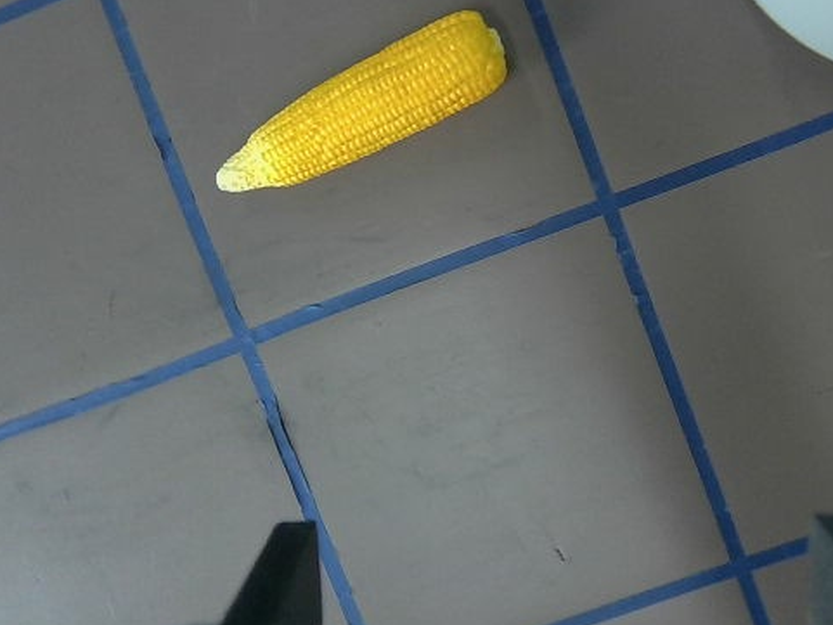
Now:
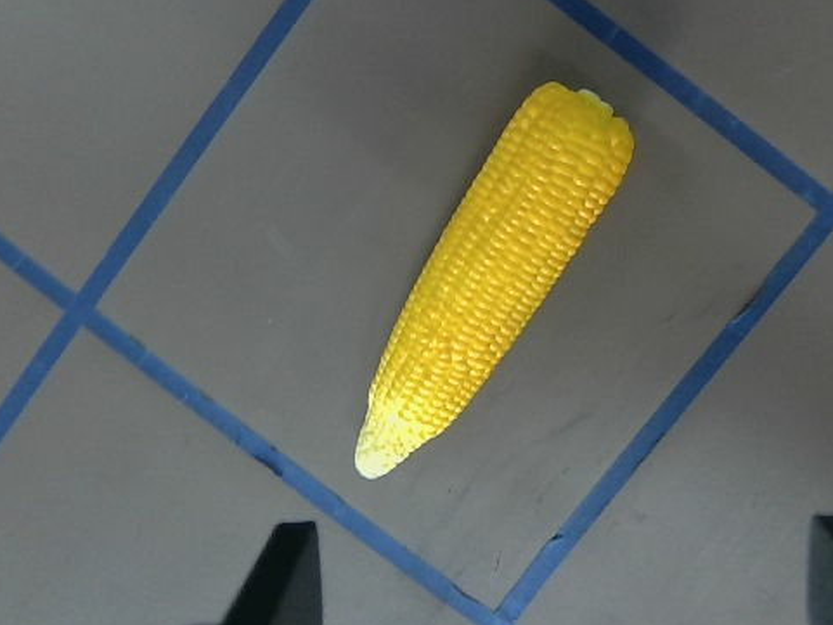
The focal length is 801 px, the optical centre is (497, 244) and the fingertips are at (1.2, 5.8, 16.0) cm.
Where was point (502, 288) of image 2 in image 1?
[370, 112]
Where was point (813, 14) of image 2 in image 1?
[664, 76]
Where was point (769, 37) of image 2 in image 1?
[631, 73]
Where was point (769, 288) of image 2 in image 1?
[540, 228]
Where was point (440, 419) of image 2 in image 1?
[286, 174]
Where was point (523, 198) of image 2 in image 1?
[414, 66]
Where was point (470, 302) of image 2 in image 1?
[346, 109]
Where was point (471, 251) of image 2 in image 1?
[365, 80]
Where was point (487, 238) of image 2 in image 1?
[379, 77]
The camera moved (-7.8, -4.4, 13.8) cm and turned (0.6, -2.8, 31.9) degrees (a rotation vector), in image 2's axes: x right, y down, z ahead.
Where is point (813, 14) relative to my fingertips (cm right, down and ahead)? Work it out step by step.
Match in image 1: (664, 76)
Lens distortion: small
With the camera's turn undone = (664, 76) rotated by (-0.6, 2.8, -31.9) degrees = (590, 9)
Disparity in x = 590 - 813 = -223 px
Pixels from centre = 590 - 497 = 93 px
Depth = (focal length × move right - pixels from centre × move ahead) / disparity = (801 × (-7.8) - 93 × 13.8) / (-223) = (-6247.8 - 1283.4) / (-223) = -7531.2 / (-223) = 33.8 cm
Right of the camera = (x - centre x) × depth / focal length = (813 - 497) × 33.8 / 801 = 13.3 cm
Down from the camera = (y - centre y) × depth / focal length = (14 - 244) × 33.8 / 801 = -9.7 cm
From the fingertips = (right, down, depth) - fingertips = (13.3, -9.7, 33.8) - (1.2, 5.8, 16.0) = (12.1, -15.5, 17.8) cm
Would closing now pinch that exact spot? no
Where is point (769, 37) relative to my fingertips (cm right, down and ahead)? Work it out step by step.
Match in image 1: (631, 73)
Lens distortion: small
With the camera's turn undone = (631, 73) rotated by (-0.6, 2.8, -31.9) degrees = (560, 25)
Disparity in x = 560 - 769 = -209 px
Pixels from centre = 560 - 497 = 63 px
Depth = (focal length × move right - pixels from centre × move ahead) / disparity = (801 × (-7.8) - 63 × 13.8) / (-209) = (-6247.8 - 869.4) / (-209) = -7117.2 / (-209) = 34.1 cm
Right of the camera = (x - centre x) × depth / focal length = (769 - 497) × 34.1 / 801 = 11.6 cm
Down from the camera = (y - centre y) × depth / focal length = (37 - 244) × 34.1 / 801 = -8.8 cm
From the fingertips = (right, down, depth) - fingertips = (11.6, -8.8, 34.1) - (1.2, 5.8, 16.0) = (10.4, -14.6, 18.1) cm
Would closing now pinch that exact spot? no
